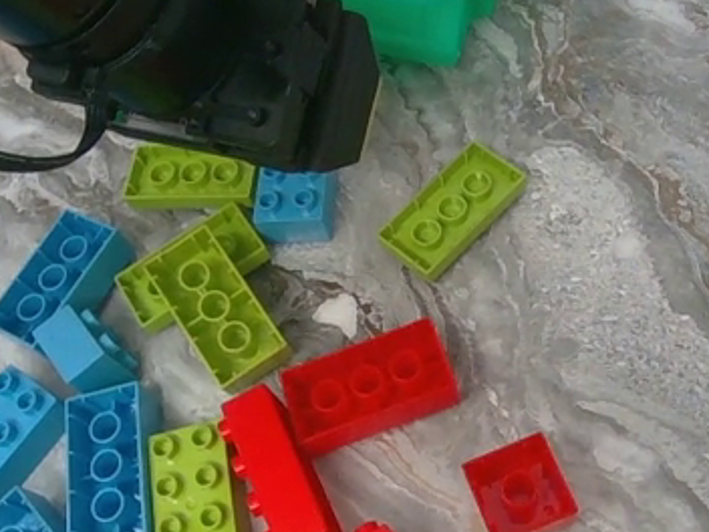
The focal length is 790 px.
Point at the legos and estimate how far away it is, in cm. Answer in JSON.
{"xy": [367, 383], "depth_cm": 30.8}
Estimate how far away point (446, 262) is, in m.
0.34
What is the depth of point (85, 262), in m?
0.35
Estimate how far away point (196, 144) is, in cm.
27.3
